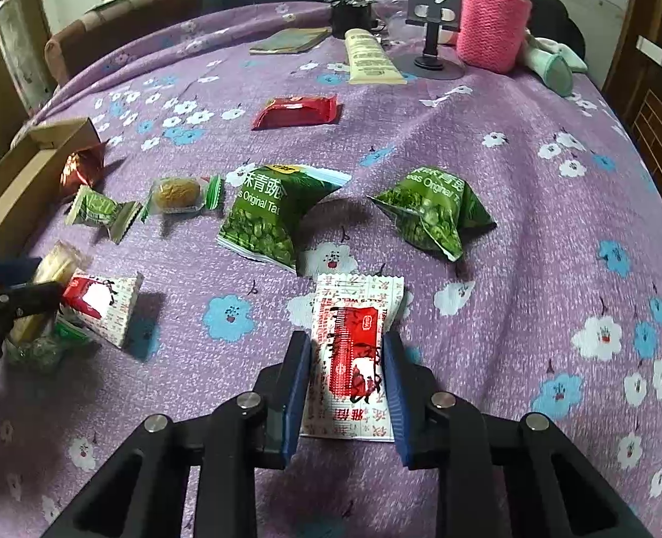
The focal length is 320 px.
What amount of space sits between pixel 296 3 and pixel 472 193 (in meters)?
0.596

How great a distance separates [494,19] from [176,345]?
396 millimetres

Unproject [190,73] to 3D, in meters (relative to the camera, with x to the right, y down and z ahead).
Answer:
(-0.188, -0.252, 0.325)

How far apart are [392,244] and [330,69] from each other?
0.227m

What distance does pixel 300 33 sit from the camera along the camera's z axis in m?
0.355

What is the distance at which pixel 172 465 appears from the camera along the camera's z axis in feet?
0.194

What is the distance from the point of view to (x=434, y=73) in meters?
0.272

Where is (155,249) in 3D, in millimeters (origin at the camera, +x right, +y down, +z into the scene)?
(-103, -11, 165)

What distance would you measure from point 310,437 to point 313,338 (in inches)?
1.56

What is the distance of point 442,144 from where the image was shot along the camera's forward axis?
0.191 metres

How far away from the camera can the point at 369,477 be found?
0.317 ft

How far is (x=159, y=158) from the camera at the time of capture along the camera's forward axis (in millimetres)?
215

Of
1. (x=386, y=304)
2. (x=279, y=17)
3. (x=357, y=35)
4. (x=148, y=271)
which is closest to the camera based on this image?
(x=386, y=304)

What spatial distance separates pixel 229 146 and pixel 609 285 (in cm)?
25.9

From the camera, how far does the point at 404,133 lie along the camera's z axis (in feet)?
0.662

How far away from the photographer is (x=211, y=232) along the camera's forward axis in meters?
0.168

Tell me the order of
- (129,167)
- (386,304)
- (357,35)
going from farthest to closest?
(357,35) → (129,167) → (386,304)

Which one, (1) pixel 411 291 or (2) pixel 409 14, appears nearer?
(1) pixel 411 291

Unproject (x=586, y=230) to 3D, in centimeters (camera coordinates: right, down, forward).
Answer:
(14.2, -2.1, 13.3)

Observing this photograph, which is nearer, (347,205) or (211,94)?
(347,205)

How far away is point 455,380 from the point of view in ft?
0.372

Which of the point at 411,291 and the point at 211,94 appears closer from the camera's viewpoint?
the point at 411,291

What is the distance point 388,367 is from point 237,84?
0.304 m
